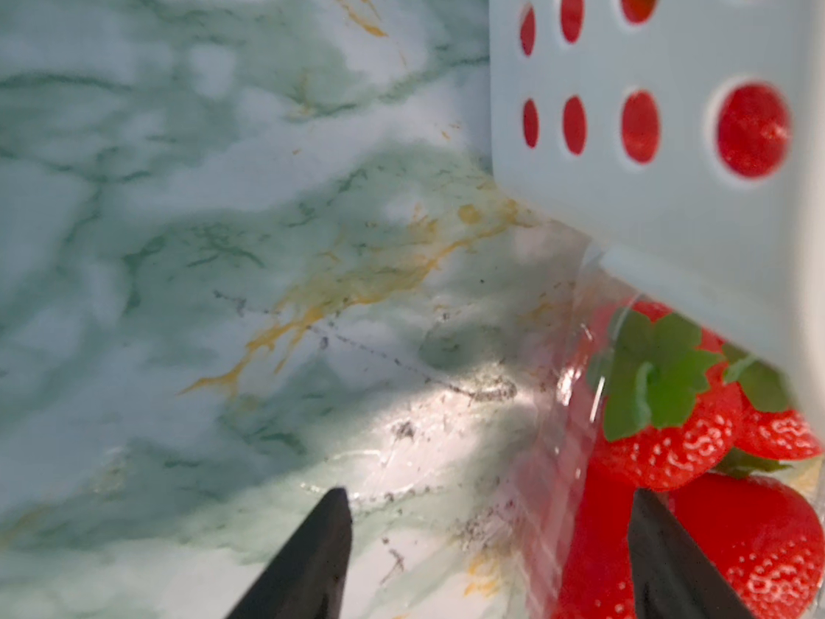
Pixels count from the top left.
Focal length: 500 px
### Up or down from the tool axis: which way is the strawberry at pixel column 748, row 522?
Down.

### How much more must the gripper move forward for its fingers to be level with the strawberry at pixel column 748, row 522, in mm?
20 millimeters forward.

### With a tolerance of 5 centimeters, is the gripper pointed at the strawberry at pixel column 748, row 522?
No

